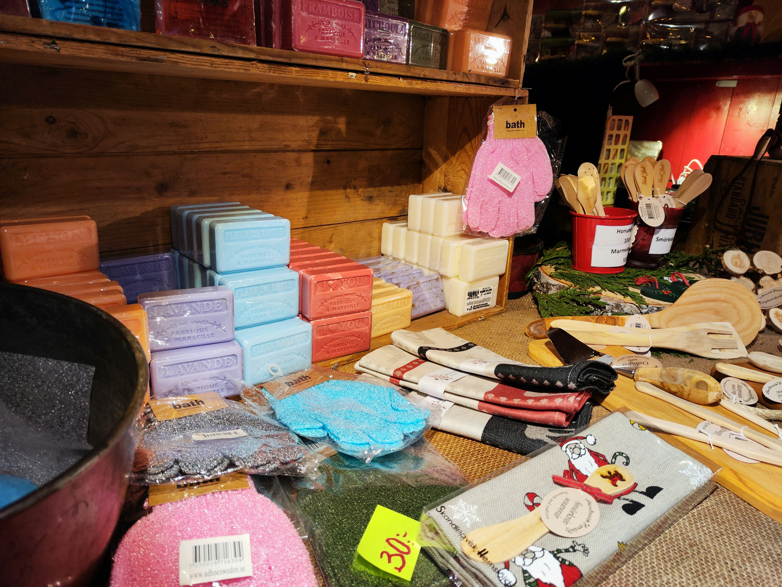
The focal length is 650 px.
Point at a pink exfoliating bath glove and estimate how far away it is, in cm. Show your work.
Position in the image: (498, 199)
Opposite edges: (489, 233), (523, 139)
Span in the image = √((523 - 489)² + (233 - 139)²) = 100 px
Physical span ≈ 13.4 cm
Distance from the camera = focal length · physical span / span in the image = 650 · 13.4 / 100 = 87.1 cm
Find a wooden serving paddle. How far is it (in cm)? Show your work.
Position in the image: (688, 310)
Opposite edges: (526, 329), (758, 305)
Span in the image = √((758 - 526)² + (329 - 305)²) = 233 px
Physical span ≈ 29.8 cm
Distance from the camera = focal length · physical span / span in the image = 650 · 29.8 / 233 = 83.1 cm
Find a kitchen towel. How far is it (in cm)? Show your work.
Position in the image: (502, 365)
Opposite edges: (391, 339), (613, 387)
Span in the image = √((613 - 391)² + (387 - 339)²) = 227 px
Physical span ≈ 23.5 cm
Distance from the camera = focal length · physical span / span in the image = 650 · 23.5 / 227 = 67.3 cm
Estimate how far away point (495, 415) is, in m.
0.643
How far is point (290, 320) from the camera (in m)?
0.712
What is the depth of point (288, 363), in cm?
70.0
